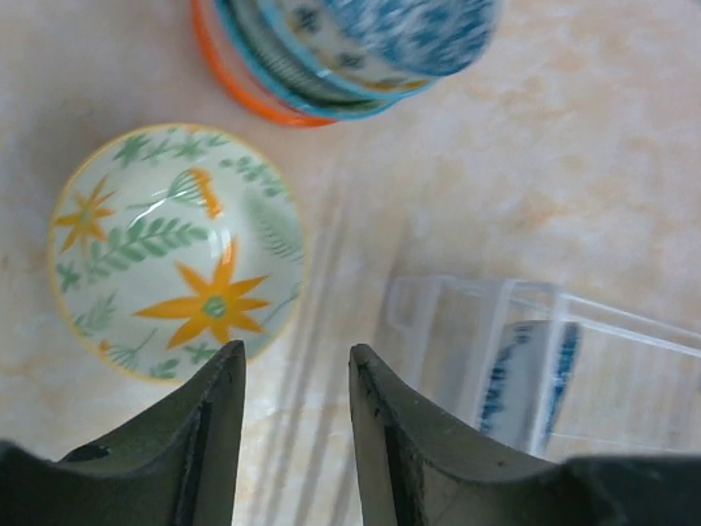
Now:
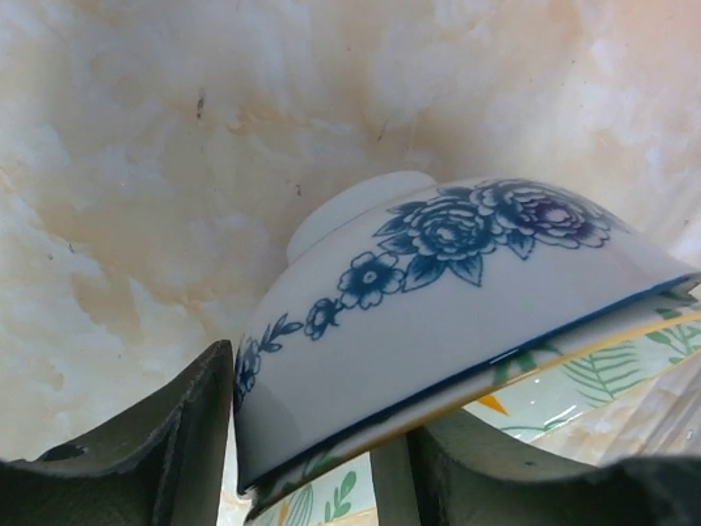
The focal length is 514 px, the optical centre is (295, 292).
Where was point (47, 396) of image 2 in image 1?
out of view
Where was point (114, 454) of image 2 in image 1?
on the gripper
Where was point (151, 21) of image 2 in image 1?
out of view
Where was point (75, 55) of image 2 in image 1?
out of view
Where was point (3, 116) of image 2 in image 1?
out of view
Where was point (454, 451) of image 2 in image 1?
on the gripper
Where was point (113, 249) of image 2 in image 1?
out of view
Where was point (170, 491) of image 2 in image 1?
on the gripper
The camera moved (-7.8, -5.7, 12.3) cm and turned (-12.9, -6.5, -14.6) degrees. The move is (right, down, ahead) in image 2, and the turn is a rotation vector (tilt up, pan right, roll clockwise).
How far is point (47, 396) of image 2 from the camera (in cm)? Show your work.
Match in image 1: out of view, so can't triangulate
Estimated depth ~ 16.6 cm
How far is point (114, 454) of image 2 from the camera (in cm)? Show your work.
Match in image 1: it moves with the camera, so can't triangulate
Estimated depth ~ 7.3 cm
